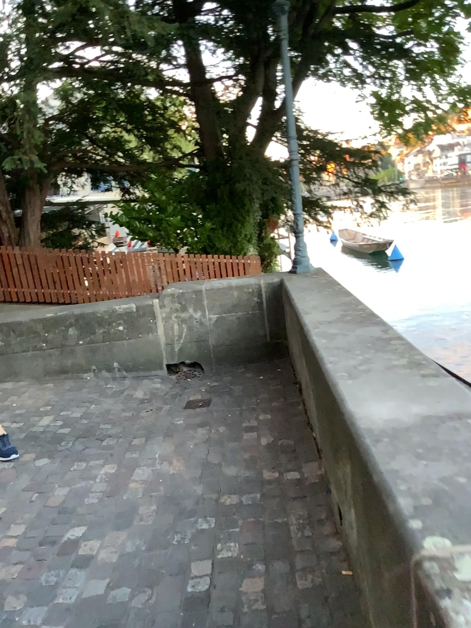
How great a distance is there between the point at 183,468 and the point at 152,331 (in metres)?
2.14

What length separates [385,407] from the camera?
1.73m

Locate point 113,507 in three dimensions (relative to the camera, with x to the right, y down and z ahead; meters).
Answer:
(-0.61, 1.01, 2.64)

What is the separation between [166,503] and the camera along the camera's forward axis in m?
2.63

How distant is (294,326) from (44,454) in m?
1.86

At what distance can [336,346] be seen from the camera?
2.48 metres

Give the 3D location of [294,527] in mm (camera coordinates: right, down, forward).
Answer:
(264, 971, 2301)

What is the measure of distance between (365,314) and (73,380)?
2.97 metres

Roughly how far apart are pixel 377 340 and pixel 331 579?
1.05 meters

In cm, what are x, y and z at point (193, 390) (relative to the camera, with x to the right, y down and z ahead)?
(-34, 70, 439)

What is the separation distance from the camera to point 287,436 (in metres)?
3.29

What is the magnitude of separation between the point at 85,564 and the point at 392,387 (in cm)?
148

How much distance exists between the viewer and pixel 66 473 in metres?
3.06

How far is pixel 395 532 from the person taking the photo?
116 centimetres

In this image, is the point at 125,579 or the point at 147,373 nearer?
the point at 125,579

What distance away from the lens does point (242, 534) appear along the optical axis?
2.29 metres

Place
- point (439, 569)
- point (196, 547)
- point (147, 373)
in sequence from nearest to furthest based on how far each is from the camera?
point (439, 569) < point (196, 547) < point (147, 373)

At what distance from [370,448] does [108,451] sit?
223 centimetres

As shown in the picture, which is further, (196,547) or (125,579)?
(196,547)

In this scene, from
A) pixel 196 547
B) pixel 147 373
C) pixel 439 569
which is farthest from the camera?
pixel 147 373

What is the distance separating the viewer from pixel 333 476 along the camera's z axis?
2.37 m

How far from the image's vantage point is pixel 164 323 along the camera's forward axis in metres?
4.95
